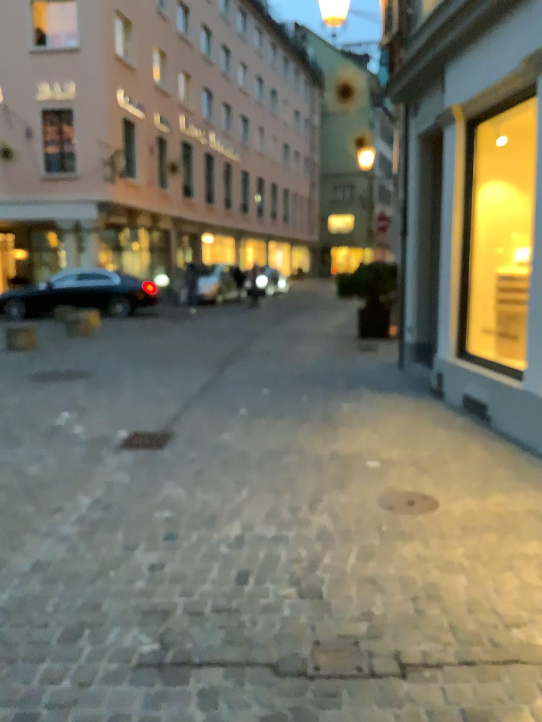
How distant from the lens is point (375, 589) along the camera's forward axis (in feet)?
8.18

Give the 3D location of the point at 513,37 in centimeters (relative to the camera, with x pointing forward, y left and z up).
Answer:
(448, -178, 231)

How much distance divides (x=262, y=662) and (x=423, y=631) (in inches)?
23.3

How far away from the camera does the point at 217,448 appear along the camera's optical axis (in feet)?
15.1

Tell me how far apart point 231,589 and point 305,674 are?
1.99 feet

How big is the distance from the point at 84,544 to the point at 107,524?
236 millimetres

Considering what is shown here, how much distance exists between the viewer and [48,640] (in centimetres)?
222

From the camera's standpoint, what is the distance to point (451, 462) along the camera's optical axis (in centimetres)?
409

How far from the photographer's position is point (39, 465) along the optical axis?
4.21m

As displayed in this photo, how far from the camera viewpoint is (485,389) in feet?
16.4

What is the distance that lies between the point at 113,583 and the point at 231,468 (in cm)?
159

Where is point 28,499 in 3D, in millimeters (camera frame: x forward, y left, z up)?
(3605, 1420, -860)

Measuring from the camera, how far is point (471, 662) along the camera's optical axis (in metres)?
2.01

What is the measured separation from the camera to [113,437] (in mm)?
4910

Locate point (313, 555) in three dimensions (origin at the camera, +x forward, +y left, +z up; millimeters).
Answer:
(2803, -199, -927)

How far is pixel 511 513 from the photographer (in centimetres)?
322

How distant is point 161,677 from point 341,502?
1.65 metres

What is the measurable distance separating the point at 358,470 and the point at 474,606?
1659mm
